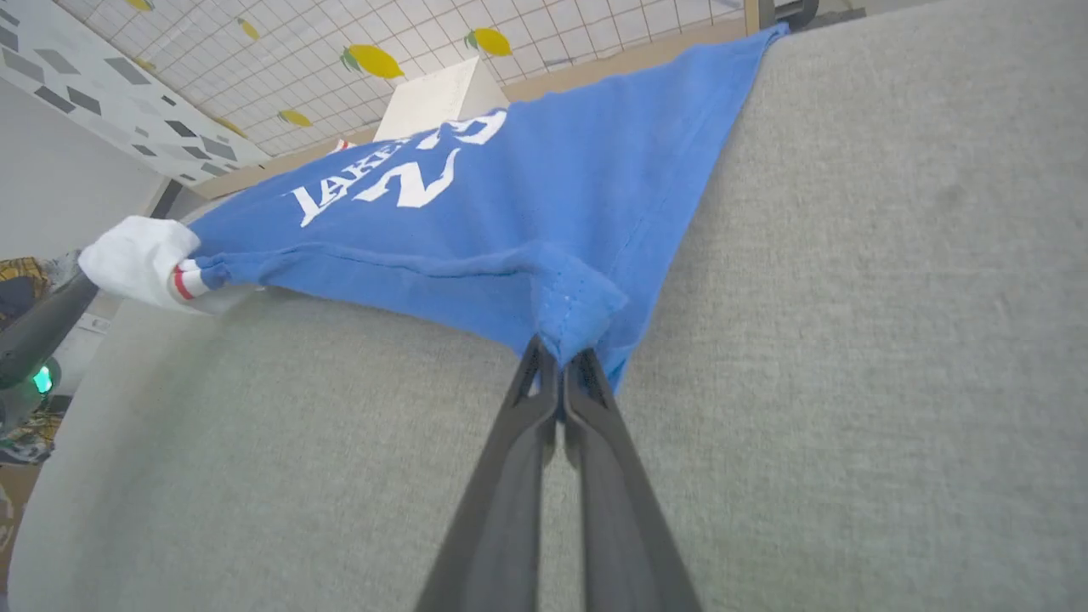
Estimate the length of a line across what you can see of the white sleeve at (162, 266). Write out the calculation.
Actual size ≈ 5.5 cm
Opposite edges: (151, 305), (177, 221)
Size in the image = √((177 − 151)² + (305 − 221)²) = 88 px
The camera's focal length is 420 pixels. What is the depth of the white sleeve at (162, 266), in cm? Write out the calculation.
Depth = focal length × actual size / size in the image = 420 × 5.5 / 88 = 26.2 cm
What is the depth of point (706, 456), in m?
0.14
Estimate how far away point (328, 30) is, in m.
0.79
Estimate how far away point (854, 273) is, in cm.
15.1
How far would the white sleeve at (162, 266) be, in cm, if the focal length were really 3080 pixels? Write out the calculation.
Depth = focal length × actual size / size in the image = 3080 × 5.5 / 88 = 192.5 cm
